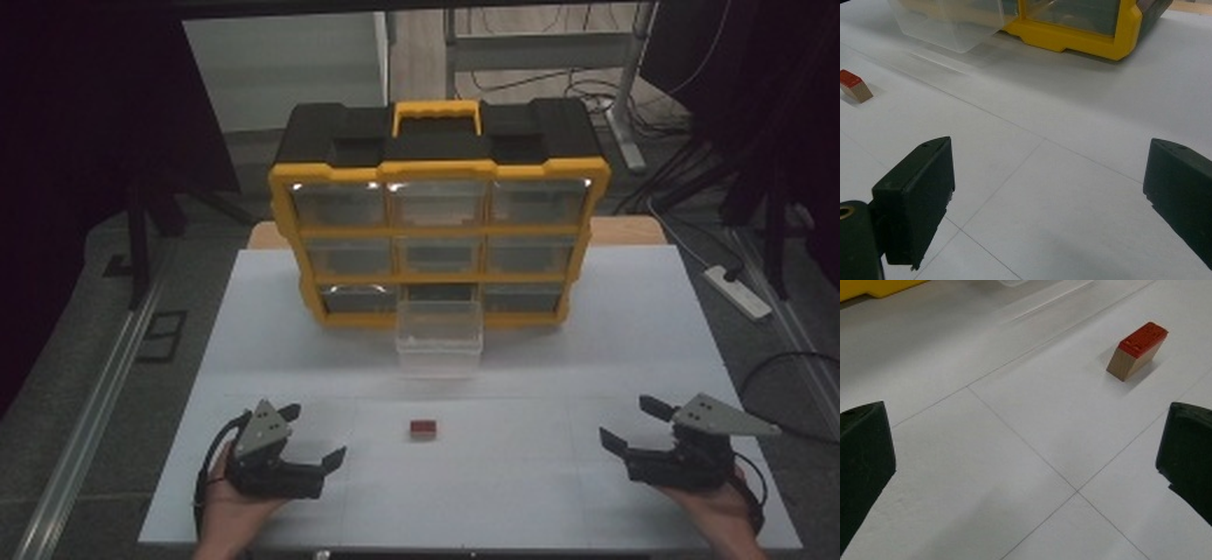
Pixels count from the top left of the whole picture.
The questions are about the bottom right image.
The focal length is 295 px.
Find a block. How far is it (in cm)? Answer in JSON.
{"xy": [1136, 349], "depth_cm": 17.4}
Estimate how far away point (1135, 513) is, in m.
0.14
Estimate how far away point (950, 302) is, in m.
0.23
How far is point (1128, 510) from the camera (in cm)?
14.2
